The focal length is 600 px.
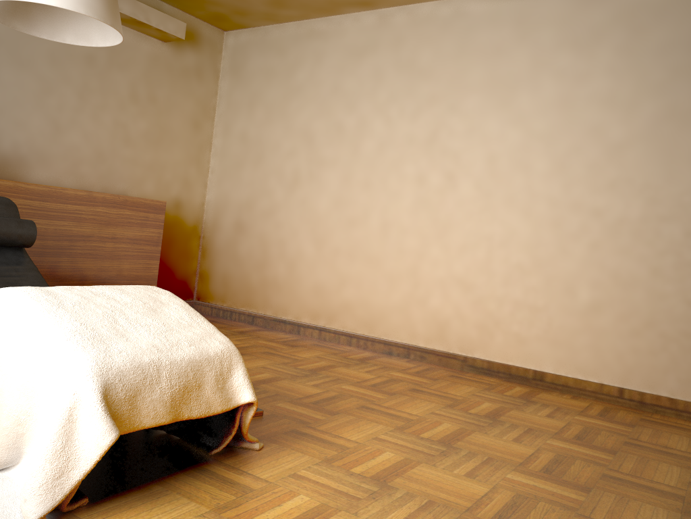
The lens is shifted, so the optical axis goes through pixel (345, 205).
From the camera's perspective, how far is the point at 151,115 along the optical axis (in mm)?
4691

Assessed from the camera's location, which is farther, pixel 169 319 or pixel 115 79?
pixel 115 79

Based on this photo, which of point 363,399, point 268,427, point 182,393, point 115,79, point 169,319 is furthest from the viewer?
point 115,79

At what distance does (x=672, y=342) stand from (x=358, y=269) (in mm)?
2009

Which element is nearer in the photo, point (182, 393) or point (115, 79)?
point (182, 393)

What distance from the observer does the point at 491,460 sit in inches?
87.1

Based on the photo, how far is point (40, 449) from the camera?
148 centimetres

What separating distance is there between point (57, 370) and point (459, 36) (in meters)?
3.31

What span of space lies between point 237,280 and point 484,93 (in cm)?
247

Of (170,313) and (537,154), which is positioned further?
(537,154)

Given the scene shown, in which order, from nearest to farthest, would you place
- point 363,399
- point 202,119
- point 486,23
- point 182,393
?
point 182,393, point 363,399, point 486,23, point 202,119

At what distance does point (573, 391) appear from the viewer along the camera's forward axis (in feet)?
11.2

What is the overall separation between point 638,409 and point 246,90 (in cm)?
370

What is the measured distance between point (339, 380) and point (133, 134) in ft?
8.43

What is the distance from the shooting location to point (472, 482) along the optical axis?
1981 millimetres

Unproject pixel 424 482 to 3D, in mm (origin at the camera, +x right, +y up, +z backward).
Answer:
(259, -901, -1946)

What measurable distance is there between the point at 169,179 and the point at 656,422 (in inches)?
149

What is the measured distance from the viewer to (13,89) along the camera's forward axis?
150 inches

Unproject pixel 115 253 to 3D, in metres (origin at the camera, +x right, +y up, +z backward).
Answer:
(-1.54, -0.32, -3.98)

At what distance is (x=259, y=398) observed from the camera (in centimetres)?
272

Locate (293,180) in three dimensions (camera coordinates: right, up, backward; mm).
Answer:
(-408, 202, -4705)

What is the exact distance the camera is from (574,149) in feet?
11.7

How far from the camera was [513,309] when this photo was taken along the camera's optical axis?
3.66 m
